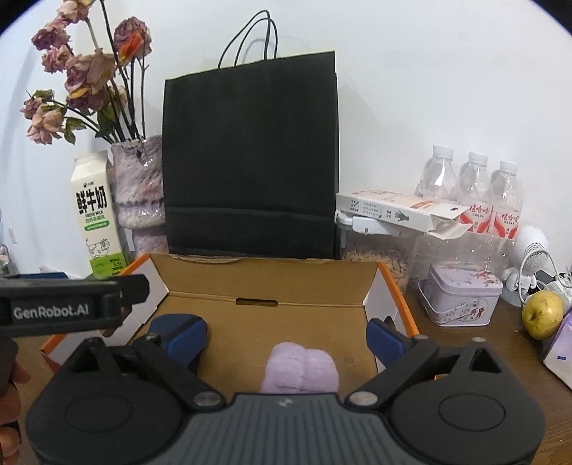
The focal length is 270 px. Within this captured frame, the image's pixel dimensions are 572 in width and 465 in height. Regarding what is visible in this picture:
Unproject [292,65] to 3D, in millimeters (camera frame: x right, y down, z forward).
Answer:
(7, -223, 249)

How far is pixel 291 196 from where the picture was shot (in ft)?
1.04

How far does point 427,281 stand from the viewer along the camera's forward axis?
338mm

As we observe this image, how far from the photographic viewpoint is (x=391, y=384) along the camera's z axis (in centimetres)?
6.1

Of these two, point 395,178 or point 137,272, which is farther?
point 395,178

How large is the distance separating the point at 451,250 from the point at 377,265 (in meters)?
0.14

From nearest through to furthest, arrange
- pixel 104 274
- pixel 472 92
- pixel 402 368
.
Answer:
pixel 402 368 < pixel 472 92 < pixel 104 274

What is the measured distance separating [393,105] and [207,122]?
0.27 metres

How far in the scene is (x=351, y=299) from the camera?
13.64 inches

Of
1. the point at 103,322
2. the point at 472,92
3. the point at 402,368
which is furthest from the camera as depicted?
the point at 472,92

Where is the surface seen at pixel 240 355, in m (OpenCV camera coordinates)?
(-0.051, 0.107, 0.276)

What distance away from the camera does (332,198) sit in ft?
0.98

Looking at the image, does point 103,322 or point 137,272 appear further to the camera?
point 137,272

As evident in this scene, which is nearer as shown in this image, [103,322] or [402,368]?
[402,368]

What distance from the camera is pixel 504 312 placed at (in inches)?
12.20

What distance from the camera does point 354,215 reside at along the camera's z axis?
314 mm

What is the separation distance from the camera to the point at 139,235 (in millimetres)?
407

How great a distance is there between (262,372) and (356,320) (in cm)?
14.0

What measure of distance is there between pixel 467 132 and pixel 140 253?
1.934 feet

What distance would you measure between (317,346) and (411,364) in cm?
22.8

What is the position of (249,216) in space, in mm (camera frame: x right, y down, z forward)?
(-48, -54, 341)

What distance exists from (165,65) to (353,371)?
59.2cm

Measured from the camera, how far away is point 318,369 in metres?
0.19
